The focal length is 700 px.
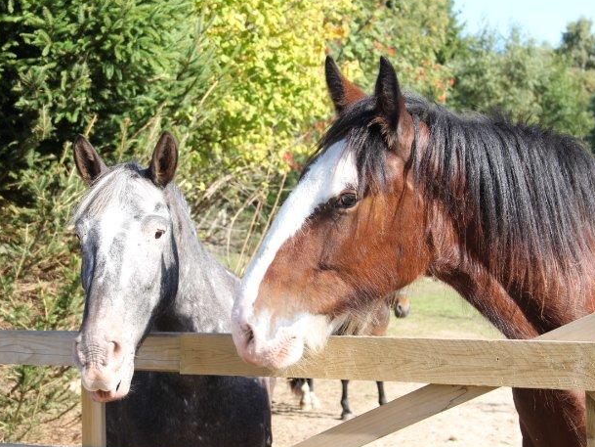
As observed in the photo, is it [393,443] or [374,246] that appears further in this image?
[393,443]

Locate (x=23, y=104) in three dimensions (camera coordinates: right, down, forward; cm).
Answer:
(-212, -92, 546)

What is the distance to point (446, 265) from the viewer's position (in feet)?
8.38

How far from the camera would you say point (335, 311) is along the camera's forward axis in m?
2.46

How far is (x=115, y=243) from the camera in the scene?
3068mm

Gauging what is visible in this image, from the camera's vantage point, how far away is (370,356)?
248 centimetres

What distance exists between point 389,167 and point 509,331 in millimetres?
739

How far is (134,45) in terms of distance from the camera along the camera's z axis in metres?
5.69

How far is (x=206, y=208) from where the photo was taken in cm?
955

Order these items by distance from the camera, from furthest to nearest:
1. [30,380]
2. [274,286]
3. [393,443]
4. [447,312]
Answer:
[447,312], [393,443], [30,380], [274,286]

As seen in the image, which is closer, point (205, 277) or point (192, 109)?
point (205, 277)

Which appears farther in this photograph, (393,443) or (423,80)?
(423,80)

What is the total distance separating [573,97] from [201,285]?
1229 inches

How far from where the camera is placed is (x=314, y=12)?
9302 millimetres

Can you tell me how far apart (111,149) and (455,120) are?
14.1ft

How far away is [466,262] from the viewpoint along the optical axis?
101 inches

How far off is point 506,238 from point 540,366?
488 millimetres

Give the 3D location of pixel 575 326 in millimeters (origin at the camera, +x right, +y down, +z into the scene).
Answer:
(923, 340, 2327)

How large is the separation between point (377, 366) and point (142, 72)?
4.20 metres

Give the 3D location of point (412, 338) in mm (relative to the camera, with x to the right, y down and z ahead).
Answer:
(402, 402, 2452)

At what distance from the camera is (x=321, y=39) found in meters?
9.93

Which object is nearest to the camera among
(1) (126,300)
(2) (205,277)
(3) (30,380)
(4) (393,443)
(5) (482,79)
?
(1) (126,300)

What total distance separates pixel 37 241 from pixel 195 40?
7.51ft
